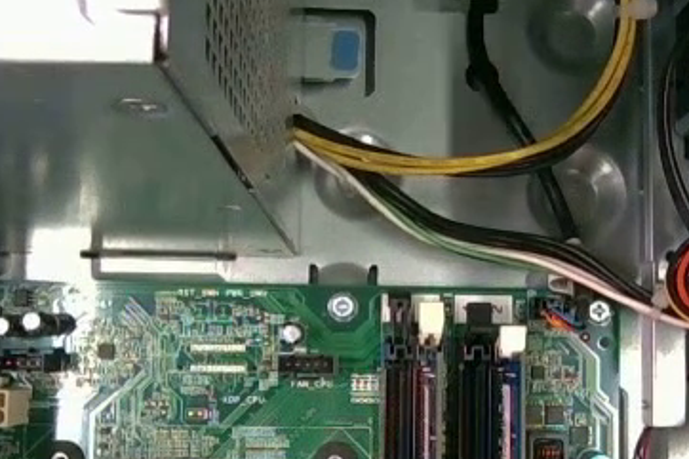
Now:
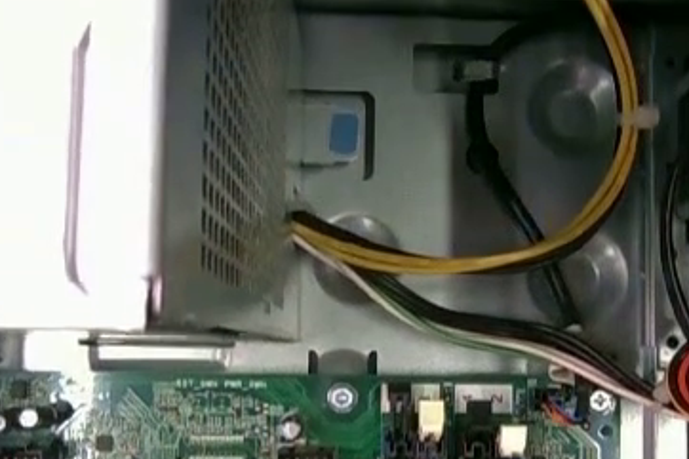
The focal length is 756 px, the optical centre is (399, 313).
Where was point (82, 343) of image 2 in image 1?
[85, 256]
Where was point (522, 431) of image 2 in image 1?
[521, 334]
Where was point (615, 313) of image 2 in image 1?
[614, 229]
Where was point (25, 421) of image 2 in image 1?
[28, 324]
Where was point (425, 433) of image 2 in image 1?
[425, 335]
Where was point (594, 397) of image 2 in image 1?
[593, 307]
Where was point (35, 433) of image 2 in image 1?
[37, 340]
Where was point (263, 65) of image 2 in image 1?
out of view
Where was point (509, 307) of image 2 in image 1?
[508, 220]
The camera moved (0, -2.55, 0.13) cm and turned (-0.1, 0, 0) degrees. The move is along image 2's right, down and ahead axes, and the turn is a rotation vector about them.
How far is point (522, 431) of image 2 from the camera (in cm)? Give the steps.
In image 1: (521, 334)
Lens distortion: small
Without the rotation = (521, 334) rotated by (0.1, 0, 0) degrees = (521, 333)
Parallax in y = 333 - 431 = -98 px
Pixels from centre = 333 - 313 = 20 px
Depth = (focal length · move down - pixels from centre · move ahead) / parallax = (756 · (-2.55) - 20 · 0.13) / (-98) = (-1927.8 - 2.6) / (-98) = -1930.4 / (-98) = 19.7 cm
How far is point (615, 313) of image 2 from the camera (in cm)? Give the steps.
In image 1: (614, 229)
Lens distortion: small
Without the rotation = (614, 229) rotated by (0.1, 0, 0) degrees = (614, 228)
Parallax in y = 228 - 313 = -85 px
Pixels from centre = 228 - 313 = -85 px
Depth = (focal length · move down - pixels from centre · move ahead) / parallax = (756 · (-2.55) - (-85) · 0.13) / (-85) = (-1927.8 - (-11.05)) / (-85) = -1916.75 / (-85) = 22.6 cm
